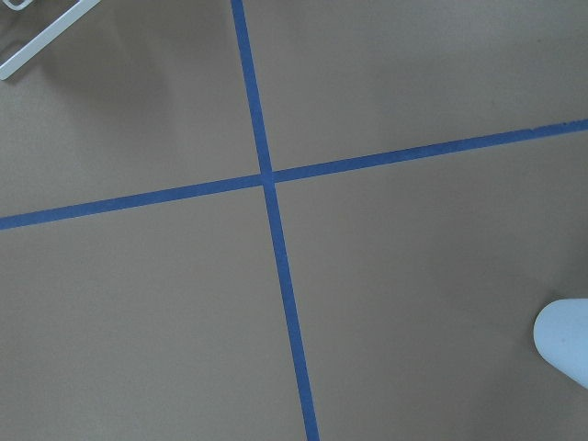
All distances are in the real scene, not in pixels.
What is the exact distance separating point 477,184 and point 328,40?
7.02 inches

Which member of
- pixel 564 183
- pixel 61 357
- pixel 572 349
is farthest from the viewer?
pixel 564 183

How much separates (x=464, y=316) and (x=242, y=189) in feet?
0.71

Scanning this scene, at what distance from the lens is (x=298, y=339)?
14.01 inches

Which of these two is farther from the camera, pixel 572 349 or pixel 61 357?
pixel 61 357

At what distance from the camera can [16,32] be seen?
0.36 metres

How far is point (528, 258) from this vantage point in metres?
0.37

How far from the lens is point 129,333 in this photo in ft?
1.15

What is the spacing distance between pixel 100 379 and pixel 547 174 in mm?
415

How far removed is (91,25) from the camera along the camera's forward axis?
36.3cm

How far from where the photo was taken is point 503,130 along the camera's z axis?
14.61 inches

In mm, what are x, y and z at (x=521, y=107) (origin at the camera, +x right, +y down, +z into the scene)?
(198, -101, 373)

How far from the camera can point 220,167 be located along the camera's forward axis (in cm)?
36.1

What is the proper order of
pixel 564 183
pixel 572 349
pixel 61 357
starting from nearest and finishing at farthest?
pixel 572 349 < pixel 61 357 < pixel 564 183

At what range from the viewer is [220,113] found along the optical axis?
0.36m

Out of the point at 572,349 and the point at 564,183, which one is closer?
the point at 572,349

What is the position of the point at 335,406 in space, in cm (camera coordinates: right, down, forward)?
(3.4, 15.2, 35.4)

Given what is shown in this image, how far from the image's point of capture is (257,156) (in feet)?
1.19

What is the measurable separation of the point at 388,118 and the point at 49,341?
1.110 ft

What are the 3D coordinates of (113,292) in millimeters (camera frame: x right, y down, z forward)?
(-149, 57, 352)

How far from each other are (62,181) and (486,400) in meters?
0.40

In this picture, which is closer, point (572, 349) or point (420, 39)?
point (572, 349)

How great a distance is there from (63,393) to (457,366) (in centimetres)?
32.6
